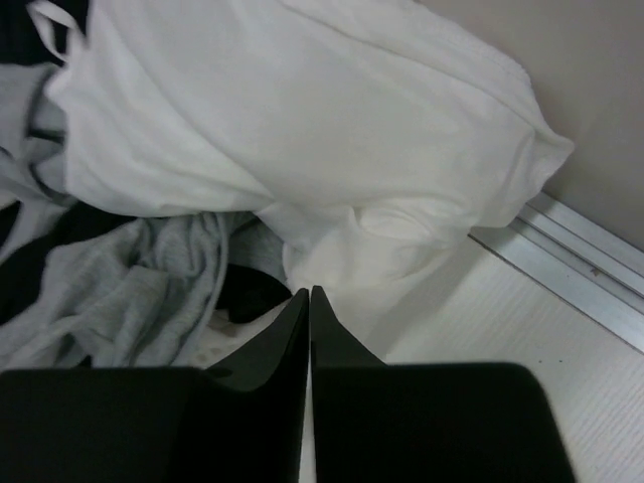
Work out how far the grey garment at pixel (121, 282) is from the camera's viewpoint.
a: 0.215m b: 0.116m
a
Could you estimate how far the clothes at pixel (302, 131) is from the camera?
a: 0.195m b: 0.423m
a
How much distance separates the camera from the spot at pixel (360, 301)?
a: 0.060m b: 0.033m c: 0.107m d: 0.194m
d
